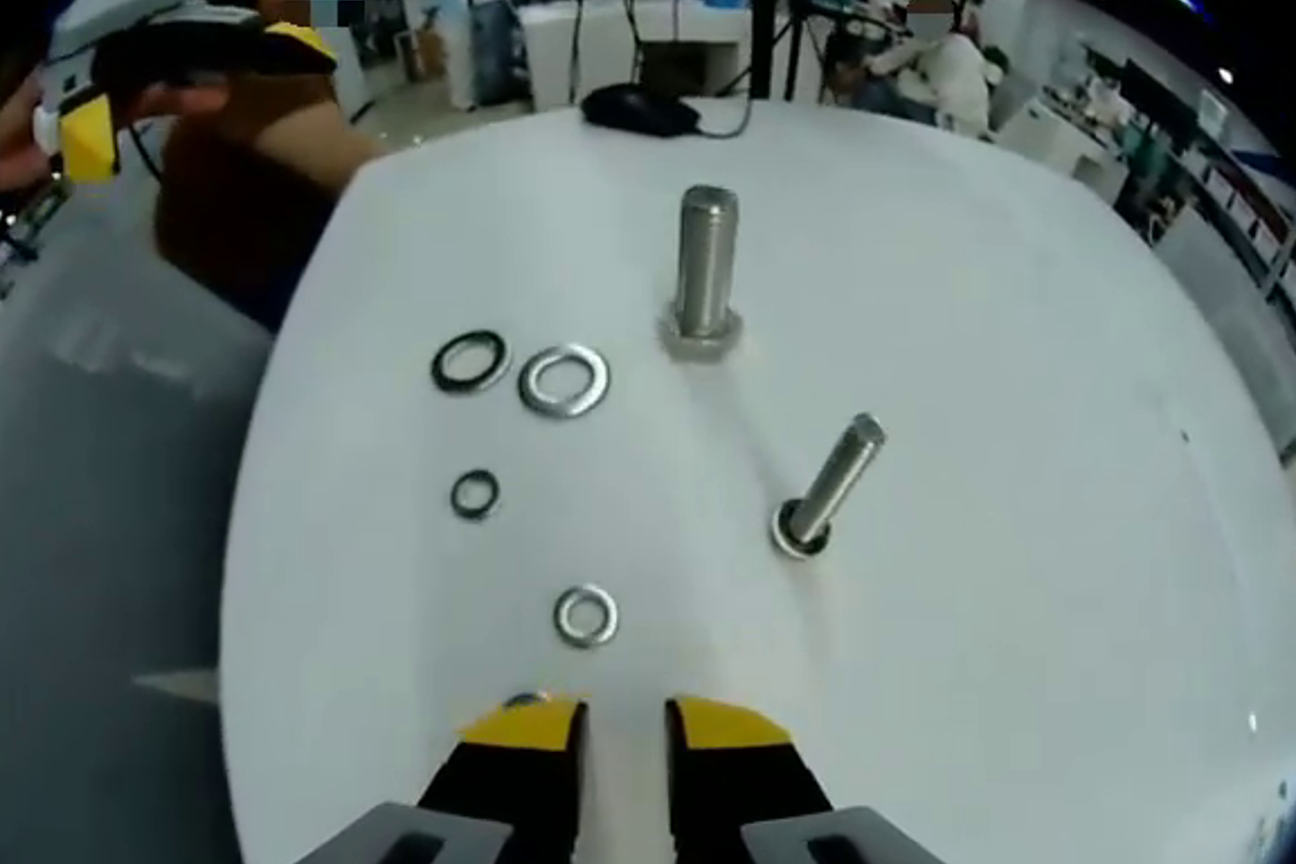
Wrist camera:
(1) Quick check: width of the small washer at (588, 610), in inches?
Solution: 0.7
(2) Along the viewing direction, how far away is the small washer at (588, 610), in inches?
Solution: 5.6
